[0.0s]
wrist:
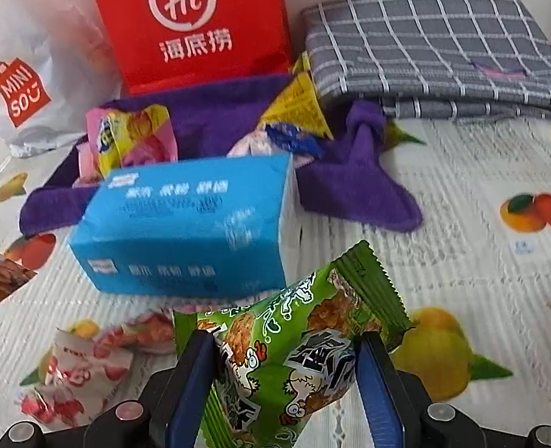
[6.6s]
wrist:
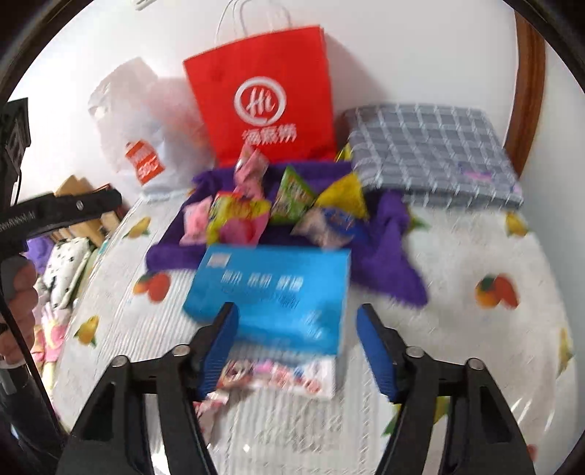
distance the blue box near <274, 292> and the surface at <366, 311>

102 millimetres.

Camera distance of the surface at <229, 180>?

407 millimetres.

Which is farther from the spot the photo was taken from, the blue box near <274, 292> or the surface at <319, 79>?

The surface at <319, 79>.

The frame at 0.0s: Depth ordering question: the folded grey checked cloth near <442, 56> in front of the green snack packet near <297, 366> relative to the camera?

Nope.

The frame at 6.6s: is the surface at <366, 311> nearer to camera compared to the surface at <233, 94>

Yep.

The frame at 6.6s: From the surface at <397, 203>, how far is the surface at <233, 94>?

302 millimetres.

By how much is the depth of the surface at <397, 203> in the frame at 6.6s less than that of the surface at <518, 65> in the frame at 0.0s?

103 millimetres.

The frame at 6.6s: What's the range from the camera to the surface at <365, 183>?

296 millimetres.

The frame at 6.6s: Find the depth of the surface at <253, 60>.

243 millimetres.

